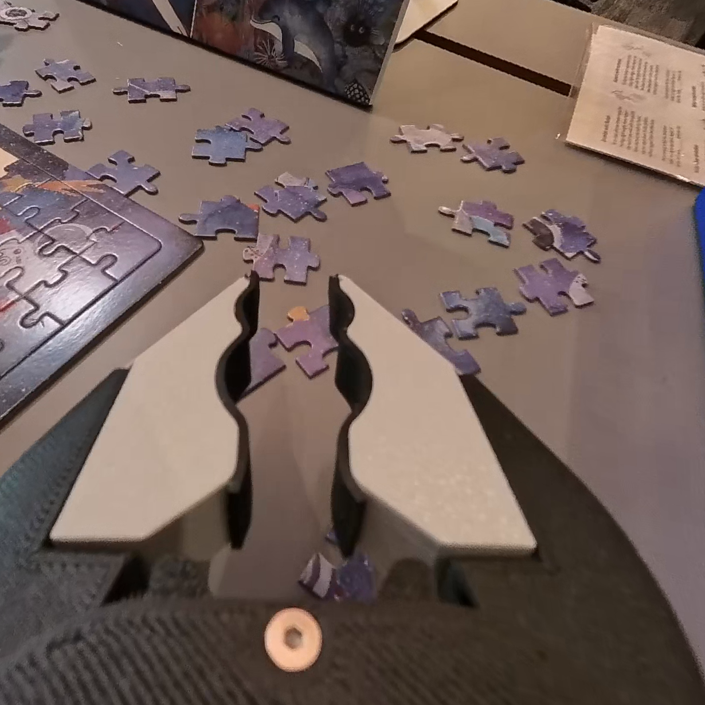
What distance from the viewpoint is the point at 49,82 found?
0.901 feet

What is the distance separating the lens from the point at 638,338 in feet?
0.799

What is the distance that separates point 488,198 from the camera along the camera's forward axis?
0.284 m

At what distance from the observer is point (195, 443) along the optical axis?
0.250 feet

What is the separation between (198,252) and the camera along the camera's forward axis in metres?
0.222

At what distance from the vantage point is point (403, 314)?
0.225 meters

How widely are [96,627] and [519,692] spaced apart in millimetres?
45

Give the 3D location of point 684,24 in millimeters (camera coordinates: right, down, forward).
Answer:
(1590, -1622, 2376)

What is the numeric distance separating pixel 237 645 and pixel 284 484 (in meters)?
0.125

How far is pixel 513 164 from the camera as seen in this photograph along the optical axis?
12.00 inches

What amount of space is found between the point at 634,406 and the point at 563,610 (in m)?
0.186

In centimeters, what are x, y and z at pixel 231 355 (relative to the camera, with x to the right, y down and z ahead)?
(-2.7, 0.0, 9.7)

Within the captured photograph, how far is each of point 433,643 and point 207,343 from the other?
69 mm

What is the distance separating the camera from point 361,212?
0.259 m

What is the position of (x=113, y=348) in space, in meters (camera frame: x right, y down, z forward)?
(-0.104, -0.003, 0.187)

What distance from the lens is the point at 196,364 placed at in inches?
3.63
